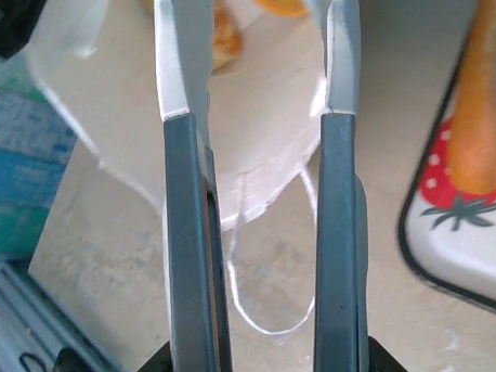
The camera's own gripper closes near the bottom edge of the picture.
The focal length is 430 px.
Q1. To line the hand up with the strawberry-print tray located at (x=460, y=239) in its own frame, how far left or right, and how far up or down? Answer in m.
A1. 0.140 m to the right, 0.087 m down

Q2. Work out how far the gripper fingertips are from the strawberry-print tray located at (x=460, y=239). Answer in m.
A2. around 0.258 m

